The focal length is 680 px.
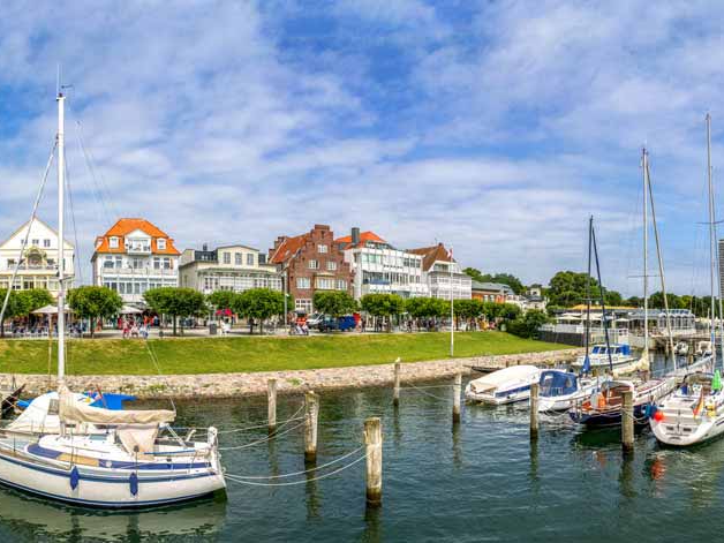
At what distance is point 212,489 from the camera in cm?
2829

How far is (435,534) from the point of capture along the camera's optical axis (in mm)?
25436

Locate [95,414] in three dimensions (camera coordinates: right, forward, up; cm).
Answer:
(-1098, 2890, -593)

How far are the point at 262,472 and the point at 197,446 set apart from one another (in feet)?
18.0

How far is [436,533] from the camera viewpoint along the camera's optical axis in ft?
83.9

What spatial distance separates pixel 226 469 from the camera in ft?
110

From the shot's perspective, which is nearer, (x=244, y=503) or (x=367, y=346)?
(x=244, y=503)

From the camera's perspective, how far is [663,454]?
3680cm

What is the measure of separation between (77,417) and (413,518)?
14.4 m

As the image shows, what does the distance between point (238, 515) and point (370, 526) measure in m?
5.38

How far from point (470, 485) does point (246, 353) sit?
41.3 meters

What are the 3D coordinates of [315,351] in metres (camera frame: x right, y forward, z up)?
(-4.89, 73.30, -8.55)

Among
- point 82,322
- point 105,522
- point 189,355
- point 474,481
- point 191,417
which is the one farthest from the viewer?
point 82,322

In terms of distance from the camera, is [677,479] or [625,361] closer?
[677,479]

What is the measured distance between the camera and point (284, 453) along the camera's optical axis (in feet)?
119

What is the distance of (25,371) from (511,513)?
153 ft

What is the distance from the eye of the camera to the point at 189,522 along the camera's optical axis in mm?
26818

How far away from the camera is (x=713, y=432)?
39.0 m

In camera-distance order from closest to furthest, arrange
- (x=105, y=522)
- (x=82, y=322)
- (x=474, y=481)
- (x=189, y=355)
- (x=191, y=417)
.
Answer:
(x=105, y=522)
(x=474, y=481)
(x=191, y=417)
(x=189, y=355)
(x=82, y=322)

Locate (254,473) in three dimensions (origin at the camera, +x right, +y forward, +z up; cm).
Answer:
(-509, 3286, -964)

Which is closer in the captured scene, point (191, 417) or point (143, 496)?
point (143, 496)

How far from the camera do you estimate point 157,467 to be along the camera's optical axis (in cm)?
2752

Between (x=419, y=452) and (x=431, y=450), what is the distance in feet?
3.02
